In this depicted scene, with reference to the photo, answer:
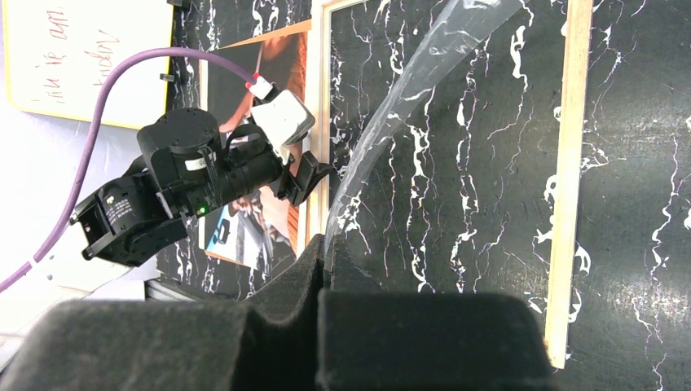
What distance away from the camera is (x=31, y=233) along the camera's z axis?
72.1cm

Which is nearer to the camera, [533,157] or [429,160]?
[533,157]

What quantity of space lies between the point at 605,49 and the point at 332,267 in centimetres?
36.2

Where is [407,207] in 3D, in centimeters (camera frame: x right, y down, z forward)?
(7.9, 1.0, 45.2)

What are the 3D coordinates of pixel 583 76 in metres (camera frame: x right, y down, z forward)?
(0.226, -0.117, 0.332)

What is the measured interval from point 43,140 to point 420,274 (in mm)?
800

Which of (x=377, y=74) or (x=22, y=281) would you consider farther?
(x=377, y=74)

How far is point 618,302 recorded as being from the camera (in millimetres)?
327

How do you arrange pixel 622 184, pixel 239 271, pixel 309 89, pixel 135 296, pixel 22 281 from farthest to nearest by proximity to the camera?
pixel 135 296, pixel 239 271, pixel 309 89, pixel 22 281, pixel 622 184

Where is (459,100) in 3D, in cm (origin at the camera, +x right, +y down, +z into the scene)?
(13.0, -11.3, 40.5)

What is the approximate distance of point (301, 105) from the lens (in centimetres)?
36.2

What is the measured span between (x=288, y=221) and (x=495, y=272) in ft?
1.055

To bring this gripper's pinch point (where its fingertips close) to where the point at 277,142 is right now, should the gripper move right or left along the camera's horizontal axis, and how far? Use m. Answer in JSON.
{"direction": "left", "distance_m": 0.066}

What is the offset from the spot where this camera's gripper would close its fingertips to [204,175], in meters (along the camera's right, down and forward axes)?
(-0.138, -0.042, 0.212)

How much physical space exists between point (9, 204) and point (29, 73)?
25.8 centimetres

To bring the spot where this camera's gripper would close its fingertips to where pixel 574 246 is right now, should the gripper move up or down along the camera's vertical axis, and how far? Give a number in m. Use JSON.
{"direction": "down", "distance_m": 0.029}

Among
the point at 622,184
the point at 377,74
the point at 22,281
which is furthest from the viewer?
the point at 377,74

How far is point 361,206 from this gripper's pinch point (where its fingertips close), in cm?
34.7

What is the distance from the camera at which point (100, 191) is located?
35.5 cm

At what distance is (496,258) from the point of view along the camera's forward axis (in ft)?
1.280

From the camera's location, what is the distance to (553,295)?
358 millimetres

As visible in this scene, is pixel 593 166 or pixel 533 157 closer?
pixel 593 166

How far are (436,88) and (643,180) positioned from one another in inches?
8.79

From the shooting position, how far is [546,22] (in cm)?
34.8

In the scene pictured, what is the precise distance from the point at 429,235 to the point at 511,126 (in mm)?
155

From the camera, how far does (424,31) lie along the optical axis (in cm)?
42.5

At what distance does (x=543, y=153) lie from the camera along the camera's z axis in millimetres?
357
